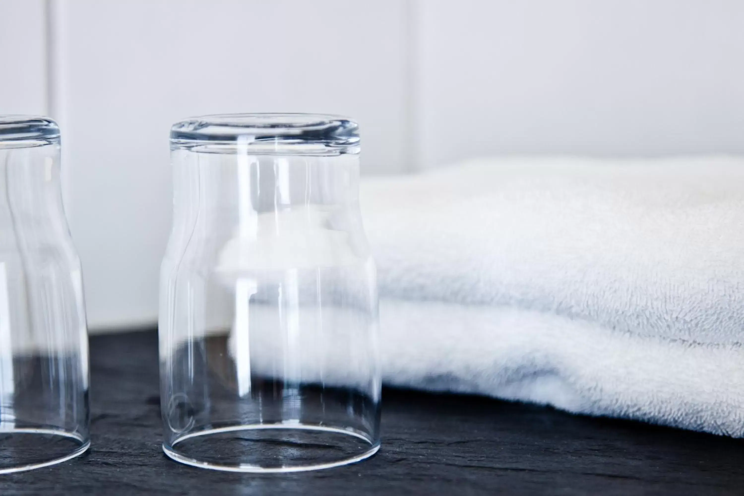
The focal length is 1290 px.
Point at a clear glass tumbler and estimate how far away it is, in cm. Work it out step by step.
Location: (269, 296)
Edge pixels: (263, 114), (272, 468)
Span in pixels = sqrt((272 - 263)^2 + (468 - 114)^2) = 354 px
Real span ≈ 11.0 cm
Depth = focal length * real span / span in pixels = 1290 * 11.0 / 354 = 40.1 cm
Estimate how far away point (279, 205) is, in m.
0.394
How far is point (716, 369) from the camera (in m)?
0.391
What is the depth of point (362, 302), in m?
0.408
